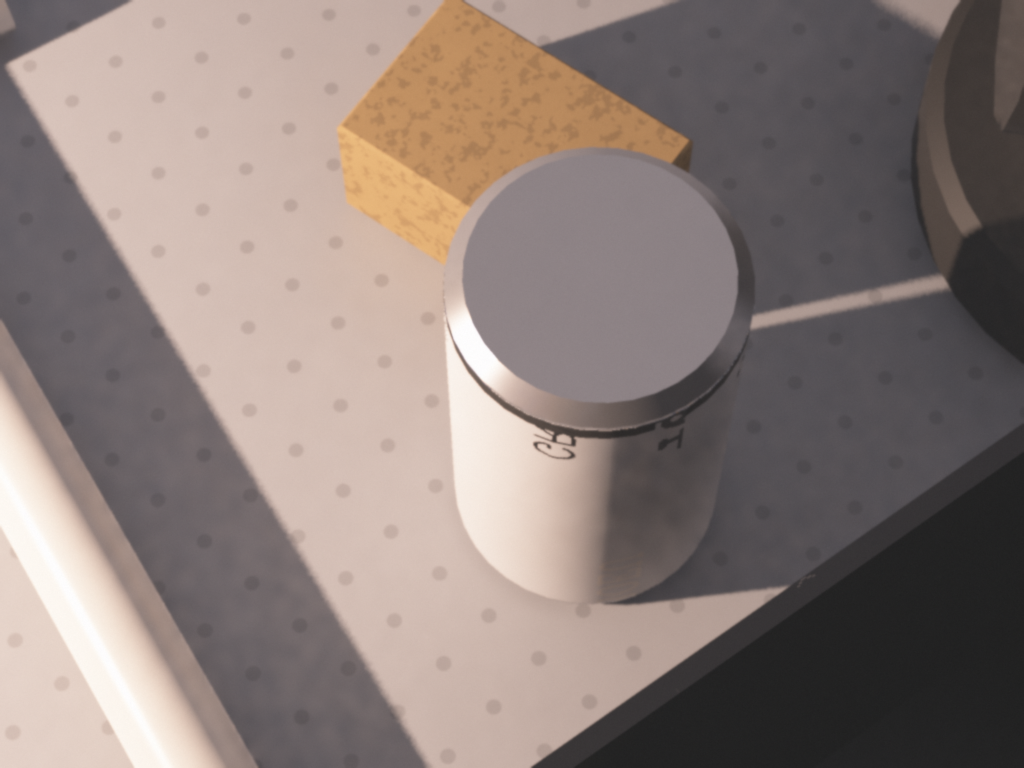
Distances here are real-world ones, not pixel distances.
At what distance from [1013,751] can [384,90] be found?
0.742 feet

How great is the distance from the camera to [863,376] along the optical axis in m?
0.65

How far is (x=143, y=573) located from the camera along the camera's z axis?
2.009ft

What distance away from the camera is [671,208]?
0.53 metres

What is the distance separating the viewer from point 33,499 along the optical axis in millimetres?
611

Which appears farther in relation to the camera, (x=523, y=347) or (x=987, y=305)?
(x=987, y=305)

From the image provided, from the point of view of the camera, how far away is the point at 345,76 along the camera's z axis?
0.69m

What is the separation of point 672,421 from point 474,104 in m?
0.14

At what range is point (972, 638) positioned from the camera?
0.60 meters

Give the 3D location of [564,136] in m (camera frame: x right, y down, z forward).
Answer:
(0.013, -0.062, 0.632)

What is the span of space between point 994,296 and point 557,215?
0.15m

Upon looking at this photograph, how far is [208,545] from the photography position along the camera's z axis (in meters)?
0.63

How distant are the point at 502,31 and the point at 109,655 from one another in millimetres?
187

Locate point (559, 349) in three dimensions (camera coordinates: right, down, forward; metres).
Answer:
(0.010, -0.007, 0.521)

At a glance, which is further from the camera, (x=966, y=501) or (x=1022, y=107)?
(x=1022, y=107)

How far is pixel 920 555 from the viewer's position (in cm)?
47.8

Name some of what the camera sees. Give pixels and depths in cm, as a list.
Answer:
- can (593,369): 51.9 cm

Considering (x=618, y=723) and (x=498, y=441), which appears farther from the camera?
(x=498, y=441)
